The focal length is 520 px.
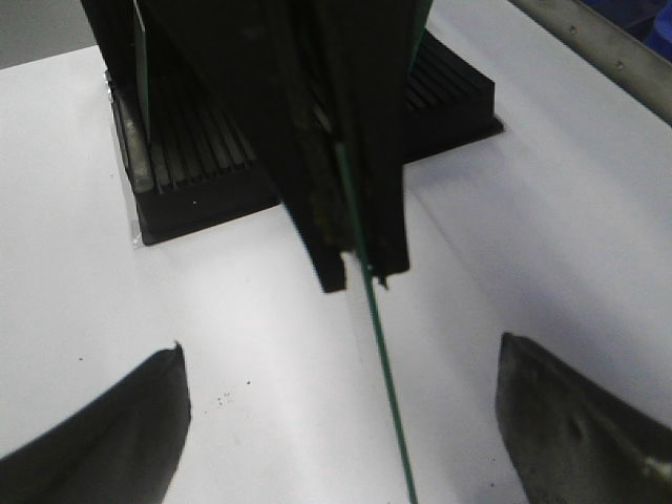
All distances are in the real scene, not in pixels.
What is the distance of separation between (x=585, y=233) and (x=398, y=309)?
0.132m

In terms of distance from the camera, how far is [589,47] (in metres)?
0.433

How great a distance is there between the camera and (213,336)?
29.4cm

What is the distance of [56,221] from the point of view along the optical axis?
0.352m

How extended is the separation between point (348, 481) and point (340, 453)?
0.013m

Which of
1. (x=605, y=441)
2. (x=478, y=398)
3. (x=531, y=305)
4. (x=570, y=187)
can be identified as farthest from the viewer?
(x=570, y=187)

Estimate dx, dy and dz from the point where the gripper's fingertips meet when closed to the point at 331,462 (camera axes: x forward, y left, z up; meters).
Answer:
(0.133, 0.004, -0.075)

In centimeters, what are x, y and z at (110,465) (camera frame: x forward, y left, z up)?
(8.0, 3.4, -3.5)

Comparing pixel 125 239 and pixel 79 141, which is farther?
pixel 79 141

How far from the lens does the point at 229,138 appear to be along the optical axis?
34.4 cm

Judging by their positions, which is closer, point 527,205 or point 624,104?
point 527,205

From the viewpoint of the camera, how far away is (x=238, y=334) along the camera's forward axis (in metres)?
0.294

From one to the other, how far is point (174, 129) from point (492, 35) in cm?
29.6

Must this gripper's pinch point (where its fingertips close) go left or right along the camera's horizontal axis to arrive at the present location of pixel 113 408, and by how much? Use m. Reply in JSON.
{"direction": "left", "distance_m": 0.039}

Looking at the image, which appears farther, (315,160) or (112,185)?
(112,185)

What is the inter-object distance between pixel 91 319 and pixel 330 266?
9.97 inches

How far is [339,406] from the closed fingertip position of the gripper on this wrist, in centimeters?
15.9

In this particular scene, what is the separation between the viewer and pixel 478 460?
24.8 centimetres

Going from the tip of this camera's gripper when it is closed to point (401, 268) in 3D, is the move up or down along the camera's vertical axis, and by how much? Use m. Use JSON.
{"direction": "up", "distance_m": 0.027}

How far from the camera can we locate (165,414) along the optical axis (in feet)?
0.332

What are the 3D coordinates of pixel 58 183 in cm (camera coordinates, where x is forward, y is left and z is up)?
(37.4, 19.7, 4.1)

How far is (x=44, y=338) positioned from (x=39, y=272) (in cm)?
5.0

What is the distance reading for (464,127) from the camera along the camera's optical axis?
1.241ft

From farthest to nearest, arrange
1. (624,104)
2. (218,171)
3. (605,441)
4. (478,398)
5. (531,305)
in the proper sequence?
(624,104), (218,171), (531,305), (478,398), (605,441)

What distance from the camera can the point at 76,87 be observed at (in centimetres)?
44.5

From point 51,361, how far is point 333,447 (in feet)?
0.533

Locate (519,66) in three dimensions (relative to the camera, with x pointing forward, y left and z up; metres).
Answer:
(0.437, -0.156, 0.145)
